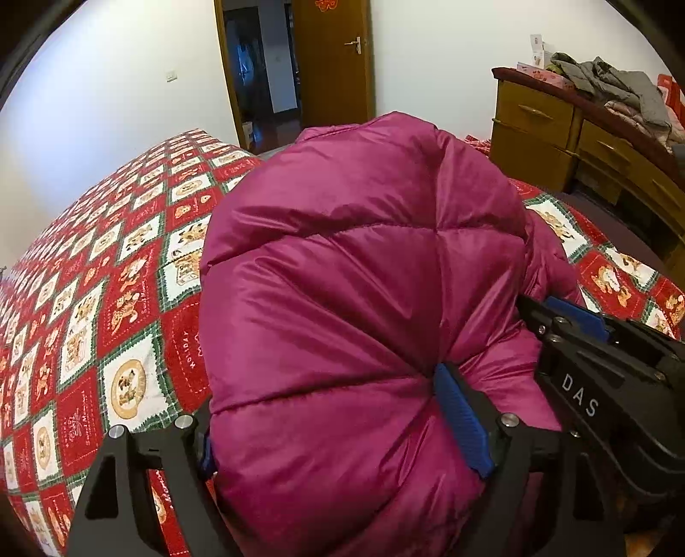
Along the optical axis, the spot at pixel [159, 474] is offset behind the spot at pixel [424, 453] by 3 centimetres.
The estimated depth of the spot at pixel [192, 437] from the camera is 7 centimetres.
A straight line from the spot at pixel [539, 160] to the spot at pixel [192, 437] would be 100 centimetres long.
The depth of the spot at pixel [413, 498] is 6 centimetres.
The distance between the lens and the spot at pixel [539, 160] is 60 centimetres.
